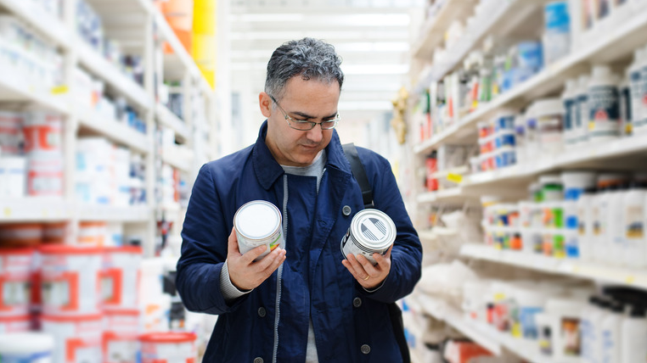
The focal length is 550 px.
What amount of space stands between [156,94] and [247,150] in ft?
6.43

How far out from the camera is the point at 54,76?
2.16 meters

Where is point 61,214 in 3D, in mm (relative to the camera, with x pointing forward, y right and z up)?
(2049, -975, -122)

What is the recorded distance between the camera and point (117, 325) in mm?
1935

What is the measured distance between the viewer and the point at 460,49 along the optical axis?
3283mm

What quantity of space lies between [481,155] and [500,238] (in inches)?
19.0

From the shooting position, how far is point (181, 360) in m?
1.98

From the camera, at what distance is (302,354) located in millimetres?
1408

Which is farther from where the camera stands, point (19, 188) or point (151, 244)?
point (151, 244)

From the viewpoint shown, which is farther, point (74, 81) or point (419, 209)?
point (419, 209)

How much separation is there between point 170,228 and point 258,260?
8.75 ft

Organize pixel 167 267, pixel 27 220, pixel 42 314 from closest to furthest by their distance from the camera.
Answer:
pixel 42 314 < pixel 27 220 < pixel 167 267

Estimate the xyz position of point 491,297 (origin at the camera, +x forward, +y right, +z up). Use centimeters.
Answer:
(285, 87, -60)

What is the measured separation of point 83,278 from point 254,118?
15.0m

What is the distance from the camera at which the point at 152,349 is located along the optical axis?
1931 millimetres

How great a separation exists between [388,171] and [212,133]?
13.6 feet

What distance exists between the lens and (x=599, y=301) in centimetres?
189

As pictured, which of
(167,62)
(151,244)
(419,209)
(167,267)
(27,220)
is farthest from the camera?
(419,209)

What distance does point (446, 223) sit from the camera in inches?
150

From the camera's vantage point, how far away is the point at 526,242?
2462mm

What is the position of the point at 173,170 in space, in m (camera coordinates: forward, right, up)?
(4.09, -1.11, 0.08)

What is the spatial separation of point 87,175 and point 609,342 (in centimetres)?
212

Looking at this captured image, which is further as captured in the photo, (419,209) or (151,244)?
(419,209)
